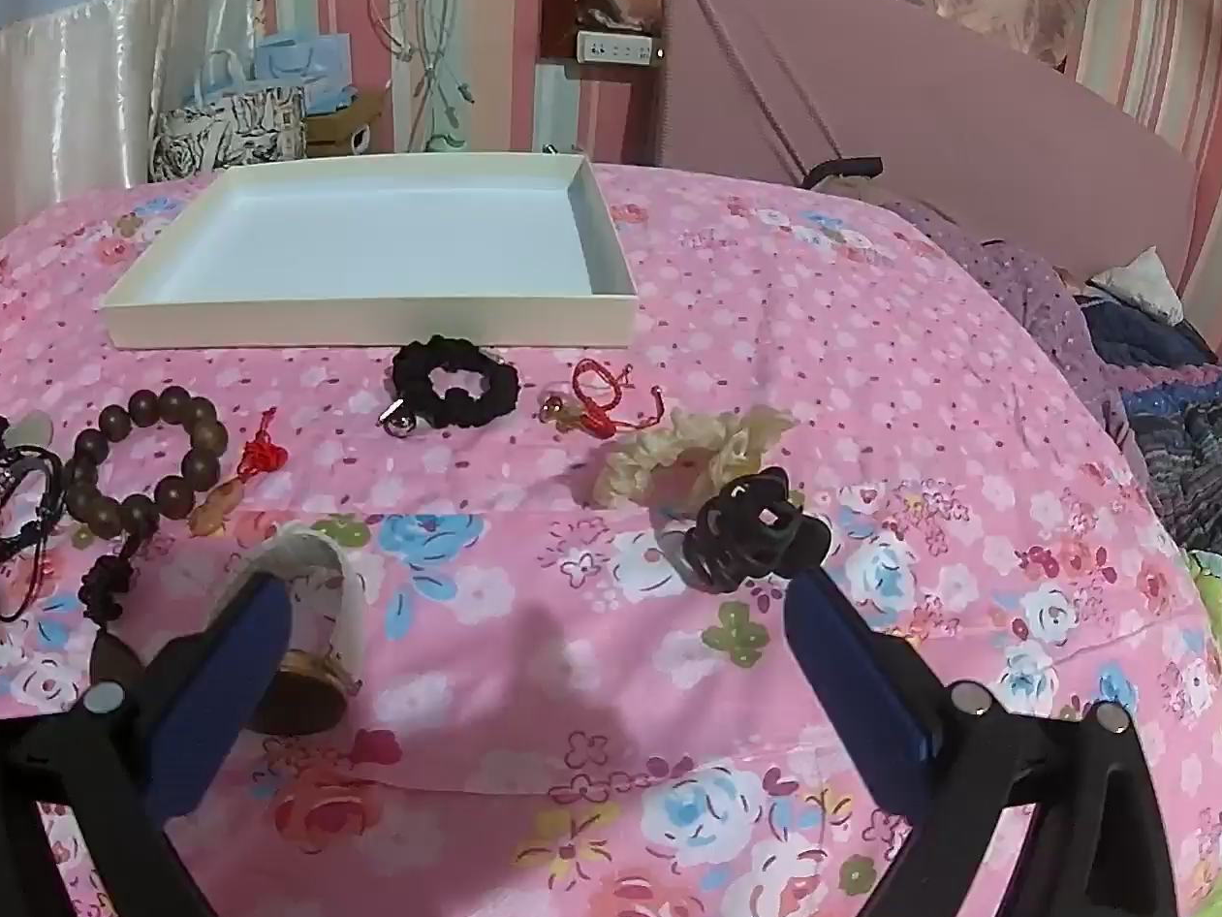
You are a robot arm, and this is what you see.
Robot gripper fingers open to 10 cm: is the black scrunchie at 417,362 too wide to fit between them? Return a boolean.

false

what sideways direction should the black scrunchie move in to be centred in the image horizontally?

right

What is the camera-frame offset (left/right, up/down, forward/back) of the shallow white tray at 374,248 relative to the black scrunchie at 417,362? Roughly is fine.

6 cm to the left, then 9 cm up, then 12 cm forward

